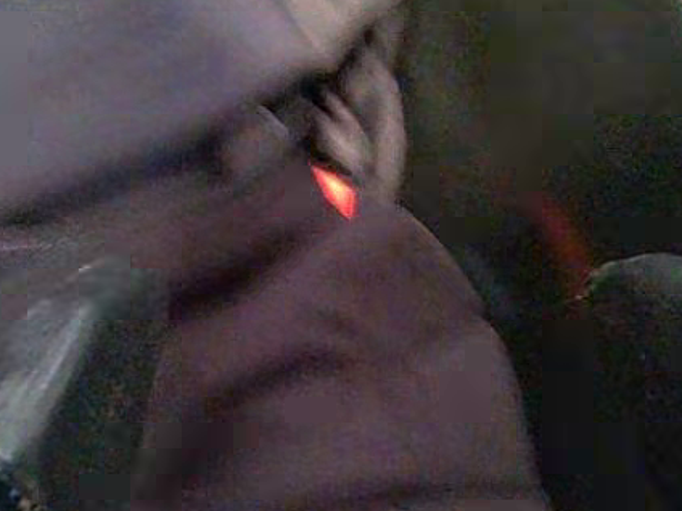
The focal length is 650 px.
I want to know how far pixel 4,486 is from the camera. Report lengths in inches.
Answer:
It's 2 inches away.
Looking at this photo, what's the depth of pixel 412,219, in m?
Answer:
Roughly 0.19 metres.
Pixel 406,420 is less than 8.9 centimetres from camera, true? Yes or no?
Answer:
no
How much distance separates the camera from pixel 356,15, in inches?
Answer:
Depth: 8 inches.
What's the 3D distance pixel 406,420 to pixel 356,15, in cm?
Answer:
About 12 centimetres.
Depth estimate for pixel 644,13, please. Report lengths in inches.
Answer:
Pixel 644,13 sits about 6 inches away.
